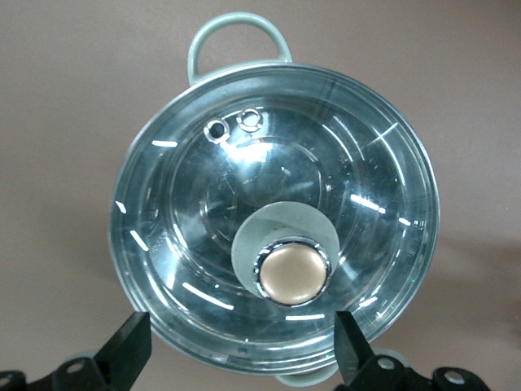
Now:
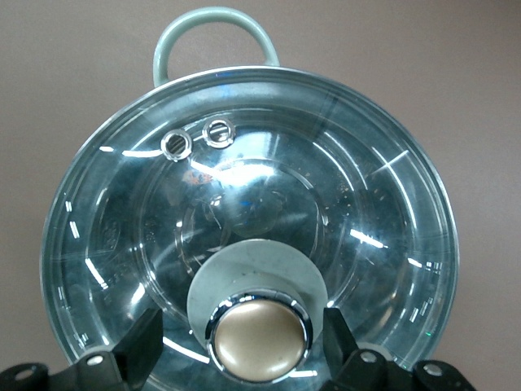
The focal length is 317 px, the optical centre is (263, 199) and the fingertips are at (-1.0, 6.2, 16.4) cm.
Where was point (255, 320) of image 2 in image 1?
[289, 260]
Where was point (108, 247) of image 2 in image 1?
[151, 218]
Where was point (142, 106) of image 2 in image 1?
[184, 98]
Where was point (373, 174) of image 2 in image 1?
[368, 146]
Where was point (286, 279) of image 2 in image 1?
[307, 231]
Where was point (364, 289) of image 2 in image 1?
[362, 245]
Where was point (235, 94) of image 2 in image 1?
[257, 85]
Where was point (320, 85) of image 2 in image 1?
[326, 74]
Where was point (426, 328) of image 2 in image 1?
[411, 276]
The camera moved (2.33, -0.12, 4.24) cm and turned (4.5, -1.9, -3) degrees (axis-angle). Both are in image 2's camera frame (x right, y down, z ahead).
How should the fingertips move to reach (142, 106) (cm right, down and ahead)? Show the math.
In image 1: (184, 98)
Lens distortion: small
With the camera's turn undone = (184, 98) rotated by (-4.5, 1.9, 3) degrees = (201, 122)
Shift in x = 201 - 142 = 59 px
Pixels from centre = 201 - 263 = -62 px
Depth = (focal length * move right - pixels from centre * move ahead) / shift = (317 * 2.33 - (-62) * 4.24) / 59 = (738.61 - (-262.88)) / 59 = 1001.49 / 59 = 17.0 cm
Right of the camera = (x - centre x) * depth / focal length = (142 - 263) * 17.0 / 317 = -6.5 cm
Down from the camera = (y - centre y) * depth / focal length = (106 - 199) * 17.0 / 317 = -5.0 cm
Offset = (right, down, depth) - fingertips = (-6.5, -5.0, 17.0) - (-1.0, 6.2, 16.4) = (-5.5, -11.2, 0.6) cm
Would closing now pinch that exact spot? no
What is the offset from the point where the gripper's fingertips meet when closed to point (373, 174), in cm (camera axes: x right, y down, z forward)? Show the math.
In image 1: (368, 146)
Lens distortion: small
With the camera's turn undone = (368, 146) rotated by (-4.5, 1.9, 3) degrees = (381, 177)
Shift in x = 381 - 373 = 8 px, too small to triangulate
Depth ≈ 19.5 cm
Right of the camera = (x - centre x) * depth / focal length = (373 - 263) * 19.5 / 317 = 6.8 cm
Down from the camera = (y - centre y) * depth / focal length = (174 - 199) * 19.5 / 317 = -1.5 cm
Offset = (right, down, depth) - fingertips = (6.8, -1.5, 19.5) - (-1.0, 6.2, 16.4) = (7.8, -7.7, 3.1) cm
Would closing now pinch that exact spot? no
